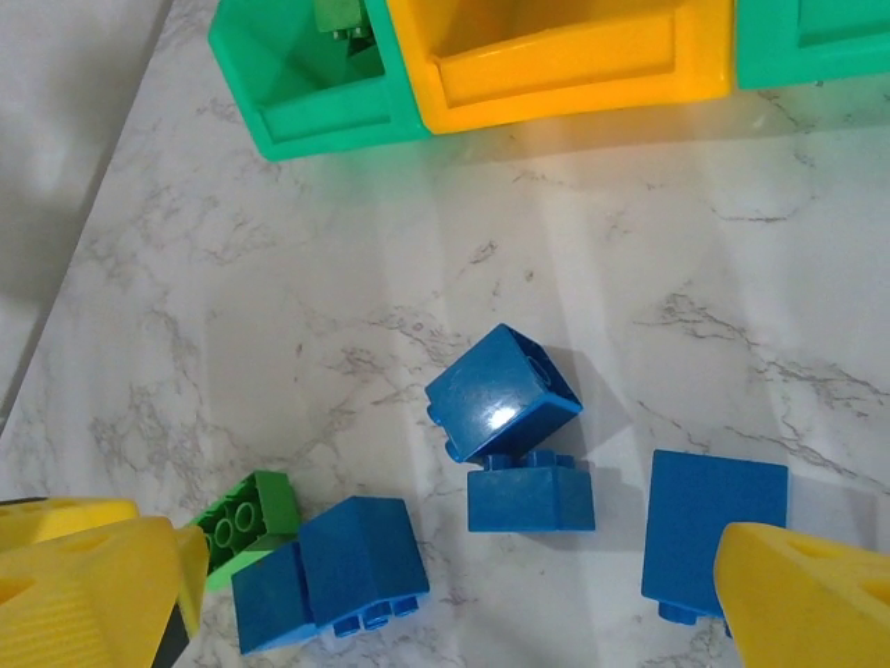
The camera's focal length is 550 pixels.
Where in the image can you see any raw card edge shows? I can't see the raw card edge shows here.
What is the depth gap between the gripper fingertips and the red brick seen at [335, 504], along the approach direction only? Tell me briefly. I can't spot any red brick.
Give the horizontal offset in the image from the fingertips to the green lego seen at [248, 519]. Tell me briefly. Best guess: 9.4 cm to the left.
